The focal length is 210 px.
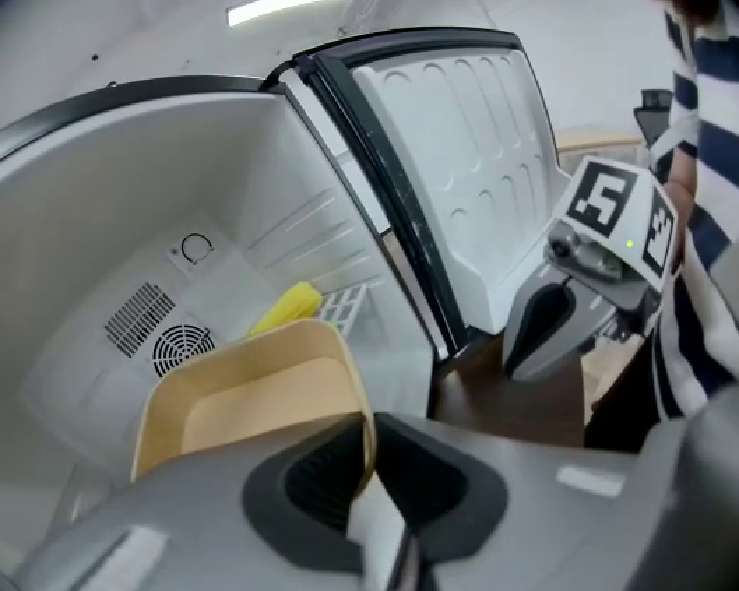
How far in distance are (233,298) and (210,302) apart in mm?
38

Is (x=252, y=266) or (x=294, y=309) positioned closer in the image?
(x=294, y=309)

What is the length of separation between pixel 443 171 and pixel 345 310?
215mm

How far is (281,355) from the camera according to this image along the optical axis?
15.2 cm

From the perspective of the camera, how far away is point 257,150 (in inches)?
7.74

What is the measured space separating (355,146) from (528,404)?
0.41m

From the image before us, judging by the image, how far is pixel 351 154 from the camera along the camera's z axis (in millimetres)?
200

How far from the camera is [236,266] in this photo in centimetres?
30.5

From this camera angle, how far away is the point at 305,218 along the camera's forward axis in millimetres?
248

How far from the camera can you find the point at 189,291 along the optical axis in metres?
0.24

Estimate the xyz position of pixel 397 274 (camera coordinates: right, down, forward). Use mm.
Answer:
(38, -29, 284)

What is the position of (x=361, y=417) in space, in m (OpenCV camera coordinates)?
(-0.004, 0.064, 0.101)

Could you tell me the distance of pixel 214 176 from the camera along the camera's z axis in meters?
0.21

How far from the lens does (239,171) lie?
218 mm

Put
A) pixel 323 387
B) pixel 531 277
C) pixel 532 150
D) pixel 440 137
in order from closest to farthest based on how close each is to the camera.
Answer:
pixel 323 387 < pixel 531 277 < pixel 440 137 < pixel 532 150

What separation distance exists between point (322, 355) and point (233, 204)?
25.4 cm

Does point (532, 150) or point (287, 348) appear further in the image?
point (532, 150)

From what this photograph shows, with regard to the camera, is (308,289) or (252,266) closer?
(308,289)

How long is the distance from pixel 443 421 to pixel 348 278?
0.28m

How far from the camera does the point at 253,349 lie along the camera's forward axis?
0.483ft

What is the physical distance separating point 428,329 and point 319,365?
0.24 meters

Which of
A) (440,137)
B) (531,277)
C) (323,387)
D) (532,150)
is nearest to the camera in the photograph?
(323,387)

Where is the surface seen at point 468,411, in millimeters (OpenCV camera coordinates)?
(164, 188, 299)
